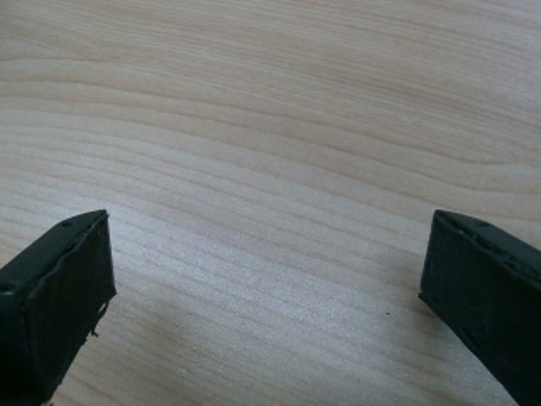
- 7 centimetres — is the spot at pixel (303, 345) closer than that to the camera? Return a boolean.
- False
- From where this photo was taken, how far away is the spot at pixel (173, 225) (centimetres)? A rough figure will do. Don't use digits.
- Twelve centimetres
- What's the depth to the spot at pixel (2, 279) (centimetres)? A rough figure will do. Don't use digits.
- Six centimetres
- what depth is the spot at pixel (16, 239) at
In centimetres, please. A rough figure will do. Don't use digits.
- Twelve centimetres
- distance from camera to the spot at pixel (516, 208) (centimetres)? A rough figure will do. Don't use digits.
- Twelve centimetres
- What's the distance to the spot at pixel (291, 208) from the camera position (centimetres)? A rough figure will do. Don't use digits.
- Thirteen centimetres
